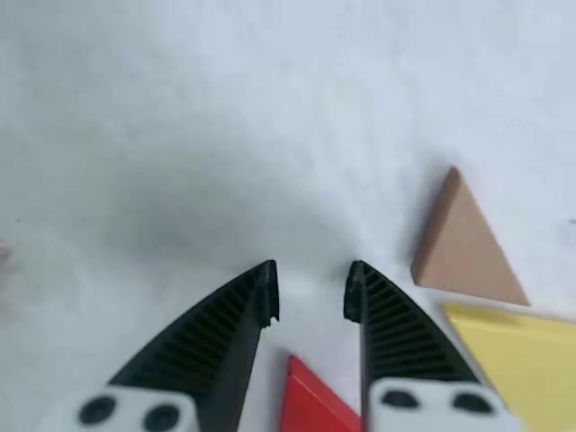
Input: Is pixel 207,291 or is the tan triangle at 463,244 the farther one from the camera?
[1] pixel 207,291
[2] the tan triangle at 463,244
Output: [1]
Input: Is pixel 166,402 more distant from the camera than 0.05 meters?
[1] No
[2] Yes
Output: [2]
